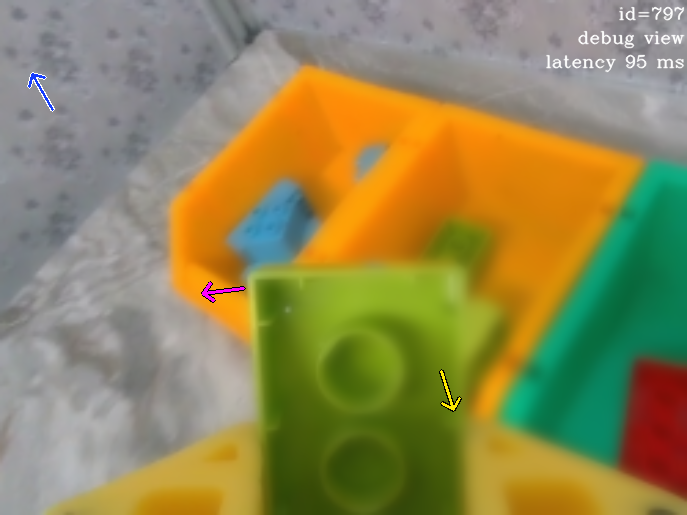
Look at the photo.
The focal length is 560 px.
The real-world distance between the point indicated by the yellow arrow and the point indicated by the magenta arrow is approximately 30.7 cm.
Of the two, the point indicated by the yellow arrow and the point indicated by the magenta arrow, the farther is the point indicated by the magenta arrow.
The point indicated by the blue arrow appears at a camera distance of 50.3 cm.
